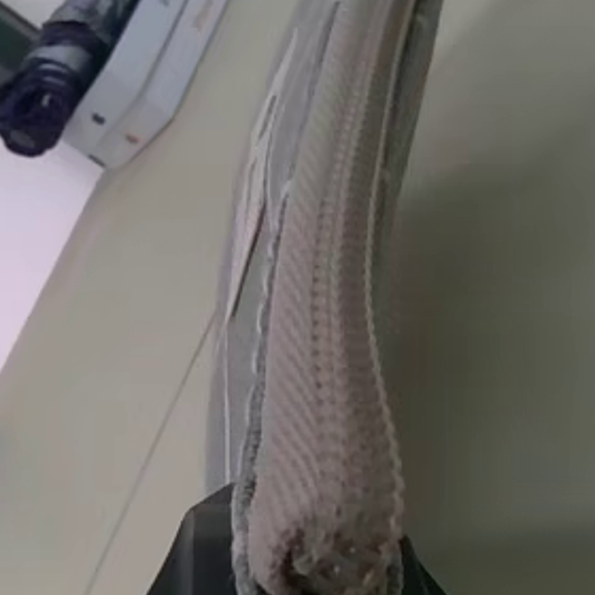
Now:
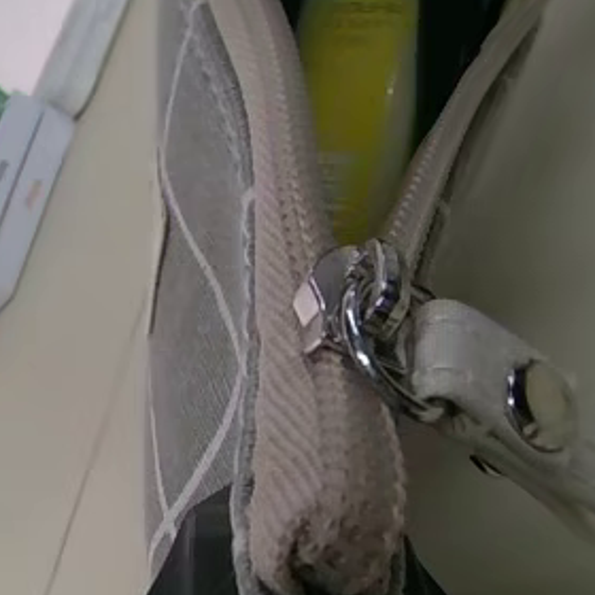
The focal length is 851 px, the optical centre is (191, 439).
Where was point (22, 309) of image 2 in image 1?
[181, 131]
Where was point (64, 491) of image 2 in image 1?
[212, 299]
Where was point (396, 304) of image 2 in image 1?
moved
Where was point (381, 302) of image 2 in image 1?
moved
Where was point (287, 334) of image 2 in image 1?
moved
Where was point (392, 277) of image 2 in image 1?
moved
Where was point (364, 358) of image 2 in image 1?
moved
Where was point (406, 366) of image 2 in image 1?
moved
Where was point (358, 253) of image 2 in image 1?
moved
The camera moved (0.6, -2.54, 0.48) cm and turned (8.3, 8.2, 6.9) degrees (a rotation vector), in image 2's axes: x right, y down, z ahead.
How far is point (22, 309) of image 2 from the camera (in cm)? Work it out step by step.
Same point in image 1: (181, 131)
Lens distortion: small
Without the rotation = (181, 131) rotated by (-8.3, -8.2, -6.9) degrees = (32, 271)
Parallax in y = 271 − 309 = -38 px
Pixels from centre = 271 − 439 = -168 px
Depth = (focal length × move down − pixels from centre × move ahead) / parallax = (851 × (-2.54) − (-168) × 0.48) / (-38) = (-2161.54 − (-80.64)) / (-38) = -2080.9 / (-38) = 54.8 cm
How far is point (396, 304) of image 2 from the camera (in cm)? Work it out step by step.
Same point in image 1: it moved, so can't triangulate
Depth ≈ 6.7 cm
